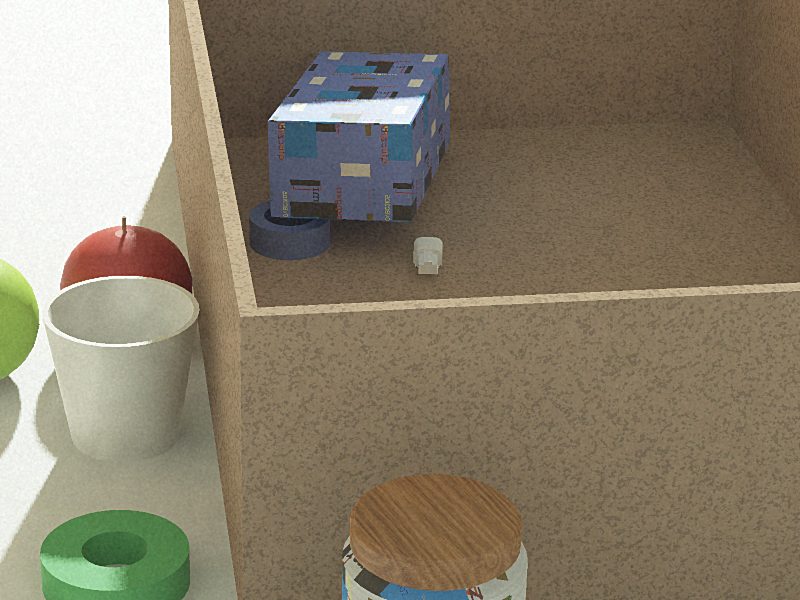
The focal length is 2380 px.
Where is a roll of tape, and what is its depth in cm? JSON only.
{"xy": [115, 543], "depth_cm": 116.2}
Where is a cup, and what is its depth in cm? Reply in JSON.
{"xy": [122, 380], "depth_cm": 122.2}
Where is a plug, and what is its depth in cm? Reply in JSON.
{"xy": [428, 254], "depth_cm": 145.1}
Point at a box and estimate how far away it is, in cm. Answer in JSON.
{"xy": [360, 137], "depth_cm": 144.2}
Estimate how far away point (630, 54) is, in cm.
165.2
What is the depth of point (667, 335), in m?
1.070
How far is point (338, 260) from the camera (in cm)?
147.0
